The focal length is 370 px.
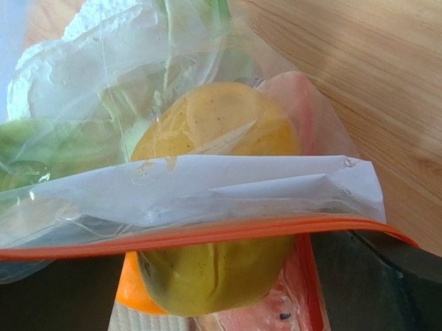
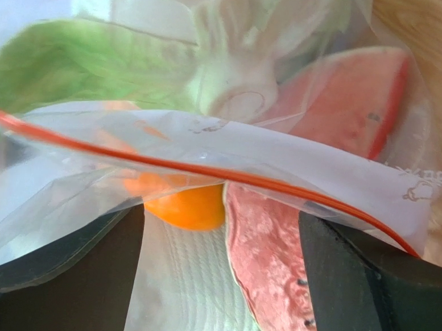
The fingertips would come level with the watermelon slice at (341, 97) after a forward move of 3.3 centimetres.
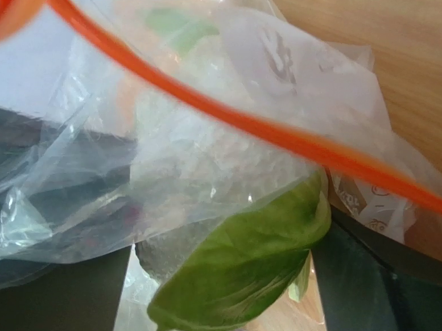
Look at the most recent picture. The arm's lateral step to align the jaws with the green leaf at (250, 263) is 0.9 centimetres right.
